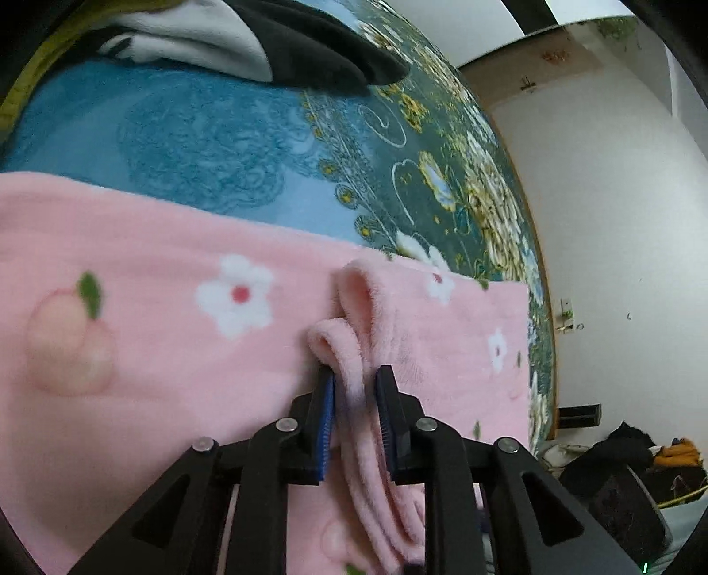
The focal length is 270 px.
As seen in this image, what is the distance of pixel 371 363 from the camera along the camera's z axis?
122 millimetres

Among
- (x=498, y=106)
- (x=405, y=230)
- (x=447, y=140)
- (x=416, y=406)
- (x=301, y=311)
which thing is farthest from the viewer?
(x=498, y=106)

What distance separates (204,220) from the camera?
0.102 m

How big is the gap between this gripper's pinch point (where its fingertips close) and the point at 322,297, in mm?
41

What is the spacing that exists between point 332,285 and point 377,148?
6.97 inches

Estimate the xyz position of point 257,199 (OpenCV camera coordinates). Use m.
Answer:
(-0.056, -0.062, 0.146)

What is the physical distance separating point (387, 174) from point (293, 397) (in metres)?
0.215

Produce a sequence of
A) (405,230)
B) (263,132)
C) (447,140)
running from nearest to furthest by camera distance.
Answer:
(263,132), (405,230), (447,140)

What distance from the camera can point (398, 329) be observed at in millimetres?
142

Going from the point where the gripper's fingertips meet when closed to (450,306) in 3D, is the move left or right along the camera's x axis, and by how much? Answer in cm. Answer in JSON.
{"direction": "right", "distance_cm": 6.7}

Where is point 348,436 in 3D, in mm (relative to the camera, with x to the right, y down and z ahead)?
(-2, 60, 112)

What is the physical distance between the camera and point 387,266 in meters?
0.156

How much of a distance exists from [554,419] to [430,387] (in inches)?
34.59

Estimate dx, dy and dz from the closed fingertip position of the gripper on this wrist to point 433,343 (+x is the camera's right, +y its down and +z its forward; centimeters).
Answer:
(4.9, -1.1, 2.7)

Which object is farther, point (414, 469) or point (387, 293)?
point (387, 293)

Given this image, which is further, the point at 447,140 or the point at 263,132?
the point at 447,140

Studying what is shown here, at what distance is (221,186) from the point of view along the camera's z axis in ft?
0.431

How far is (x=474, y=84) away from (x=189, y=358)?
3575mm

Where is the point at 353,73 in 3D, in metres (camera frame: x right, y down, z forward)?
(0.001, -0.215, 0.187)

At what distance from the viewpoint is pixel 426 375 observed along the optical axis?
148 mm

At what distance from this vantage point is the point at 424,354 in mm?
151

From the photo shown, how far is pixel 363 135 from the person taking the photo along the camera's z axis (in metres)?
0.228

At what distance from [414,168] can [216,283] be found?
0.854ft

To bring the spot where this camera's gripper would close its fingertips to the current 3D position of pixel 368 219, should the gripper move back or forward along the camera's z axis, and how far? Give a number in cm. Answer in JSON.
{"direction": "forward", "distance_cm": 7.5}

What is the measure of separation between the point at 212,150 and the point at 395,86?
1.106 feet

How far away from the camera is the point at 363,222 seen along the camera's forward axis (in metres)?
0.201

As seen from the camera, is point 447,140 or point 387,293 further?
point 447,140
